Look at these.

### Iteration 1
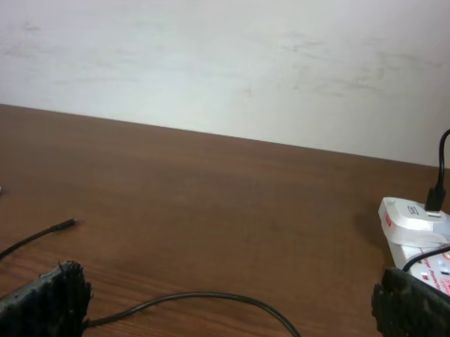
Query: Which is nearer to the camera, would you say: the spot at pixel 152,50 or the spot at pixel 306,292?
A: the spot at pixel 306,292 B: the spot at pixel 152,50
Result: A: the spot at pixel 306,292
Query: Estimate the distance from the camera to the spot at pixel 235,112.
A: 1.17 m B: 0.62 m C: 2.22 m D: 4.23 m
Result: B: 0.62 m
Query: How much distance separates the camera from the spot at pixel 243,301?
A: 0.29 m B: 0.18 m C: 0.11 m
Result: A: 0.29 m

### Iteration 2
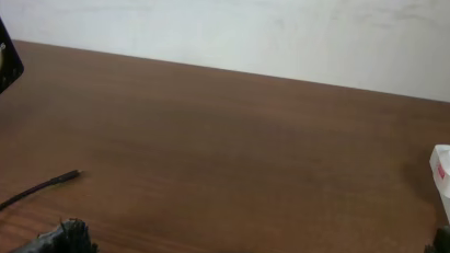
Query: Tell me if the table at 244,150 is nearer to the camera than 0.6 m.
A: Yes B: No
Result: A: Yes

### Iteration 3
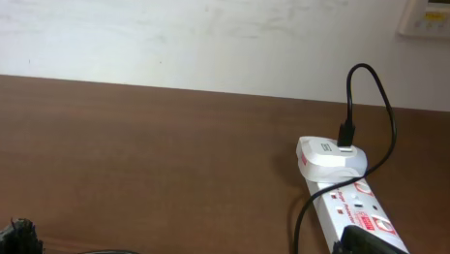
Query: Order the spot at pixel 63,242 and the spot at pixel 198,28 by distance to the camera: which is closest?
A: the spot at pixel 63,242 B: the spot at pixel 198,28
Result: A: the spot at pixel 63,242
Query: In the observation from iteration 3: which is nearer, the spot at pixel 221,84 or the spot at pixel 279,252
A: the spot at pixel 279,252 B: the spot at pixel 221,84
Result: A: the spot at pixel 279,252
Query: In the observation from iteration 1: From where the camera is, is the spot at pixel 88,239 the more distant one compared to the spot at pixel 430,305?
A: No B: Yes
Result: B: Yes
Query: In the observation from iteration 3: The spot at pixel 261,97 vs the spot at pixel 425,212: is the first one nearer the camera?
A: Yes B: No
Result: B: No
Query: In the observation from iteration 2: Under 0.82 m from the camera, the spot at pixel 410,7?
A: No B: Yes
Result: B: Yes
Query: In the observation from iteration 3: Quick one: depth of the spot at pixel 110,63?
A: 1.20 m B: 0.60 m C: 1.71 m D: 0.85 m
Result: B: 0.60 m
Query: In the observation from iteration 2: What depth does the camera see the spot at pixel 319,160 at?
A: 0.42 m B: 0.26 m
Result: A: 0.42 m
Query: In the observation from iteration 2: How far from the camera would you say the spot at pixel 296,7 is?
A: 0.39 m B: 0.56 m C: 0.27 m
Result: B: 0.56 m
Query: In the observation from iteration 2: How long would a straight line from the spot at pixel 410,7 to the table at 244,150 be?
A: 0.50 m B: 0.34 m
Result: B: 0.34 m
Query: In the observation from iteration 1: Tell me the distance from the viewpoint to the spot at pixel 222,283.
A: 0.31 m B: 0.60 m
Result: A: 0.31 m
